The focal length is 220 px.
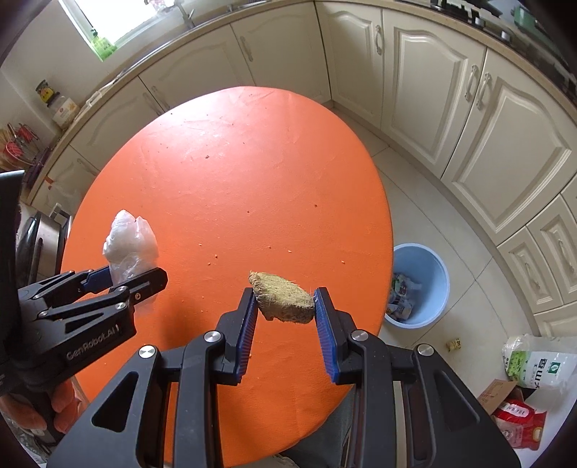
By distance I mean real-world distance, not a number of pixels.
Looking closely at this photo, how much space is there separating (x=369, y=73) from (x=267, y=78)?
48.7cm

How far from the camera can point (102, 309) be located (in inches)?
4.59

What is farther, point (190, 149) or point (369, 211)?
point (190, 149)

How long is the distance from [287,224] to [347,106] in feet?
4.064

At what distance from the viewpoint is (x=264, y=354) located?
15.0 cm

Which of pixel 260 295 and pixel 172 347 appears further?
pixel 172 347

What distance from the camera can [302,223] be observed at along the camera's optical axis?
18.5 cm

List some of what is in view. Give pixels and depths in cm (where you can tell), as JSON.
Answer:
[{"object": "box", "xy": [497, 394]}, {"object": "light blue trash bin", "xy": [425, 283], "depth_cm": 63.9}]

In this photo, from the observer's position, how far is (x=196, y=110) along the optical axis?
12.59 inches

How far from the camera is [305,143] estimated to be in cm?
22.1

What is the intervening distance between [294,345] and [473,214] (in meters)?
0.987

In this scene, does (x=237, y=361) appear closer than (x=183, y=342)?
Yes

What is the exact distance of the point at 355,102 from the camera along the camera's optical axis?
1011 mm

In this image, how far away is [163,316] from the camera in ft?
0.600

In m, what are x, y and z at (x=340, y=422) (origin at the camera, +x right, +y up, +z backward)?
(0.091, -0.296, -0.252)

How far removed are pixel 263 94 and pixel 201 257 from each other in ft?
0.836

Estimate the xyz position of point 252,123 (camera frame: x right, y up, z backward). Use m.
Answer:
(-0.040, 0.146, -0.258)

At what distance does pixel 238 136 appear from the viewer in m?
0.254
